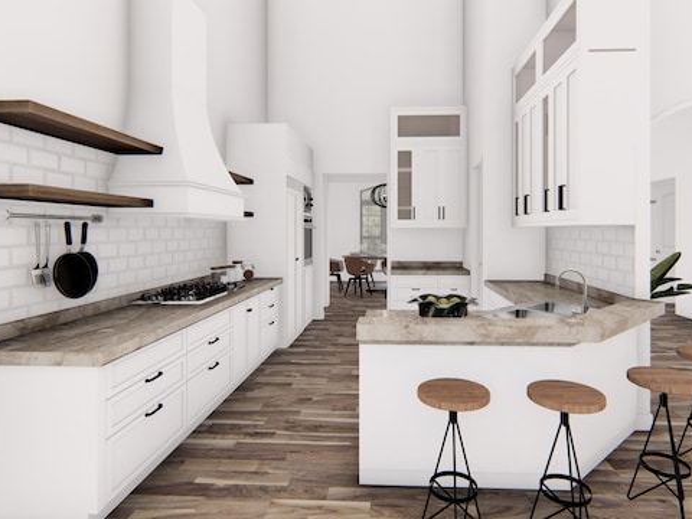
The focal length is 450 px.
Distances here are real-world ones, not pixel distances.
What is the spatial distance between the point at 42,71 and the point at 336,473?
109 inches

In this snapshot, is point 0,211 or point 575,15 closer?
point 0,211

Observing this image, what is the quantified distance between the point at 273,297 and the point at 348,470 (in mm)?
2664

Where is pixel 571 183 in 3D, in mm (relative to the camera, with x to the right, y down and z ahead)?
(1511, -506, 2924)

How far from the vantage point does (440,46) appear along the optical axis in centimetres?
637

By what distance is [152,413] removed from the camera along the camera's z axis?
8.32 feet

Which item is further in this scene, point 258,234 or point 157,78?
point 258,234

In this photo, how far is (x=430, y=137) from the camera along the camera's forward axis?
5977 millimetres

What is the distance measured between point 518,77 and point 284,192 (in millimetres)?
2740

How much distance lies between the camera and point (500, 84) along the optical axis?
4.30 meters

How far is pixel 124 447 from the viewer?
2295 mm

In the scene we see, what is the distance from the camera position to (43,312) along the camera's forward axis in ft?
8.58

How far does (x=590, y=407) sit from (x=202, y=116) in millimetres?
3299

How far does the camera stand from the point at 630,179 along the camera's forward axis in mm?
2741

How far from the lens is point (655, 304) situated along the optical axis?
104 inches

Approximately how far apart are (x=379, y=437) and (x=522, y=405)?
77 cm

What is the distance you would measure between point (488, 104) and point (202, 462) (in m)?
3.86

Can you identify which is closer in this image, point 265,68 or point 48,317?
point 48,317

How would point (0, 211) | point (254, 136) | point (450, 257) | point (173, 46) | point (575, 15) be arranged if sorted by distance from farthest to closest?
point (450, 257), point (254, 136), point (173, 46), point (575, 15), point (0, 211)

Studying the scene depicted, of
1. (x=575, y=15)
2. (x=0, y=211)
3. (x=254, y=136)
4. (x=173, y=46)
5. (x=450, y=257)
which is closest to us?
(x=0, y=211)

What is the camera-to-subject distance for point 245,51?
5.73 meters

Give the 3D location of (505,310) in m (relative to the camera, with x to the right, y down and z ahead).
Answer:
(1.05, 0.33, 2.89)

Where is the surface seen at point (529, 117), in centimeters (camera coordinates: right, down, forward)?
(156, -120, 371)
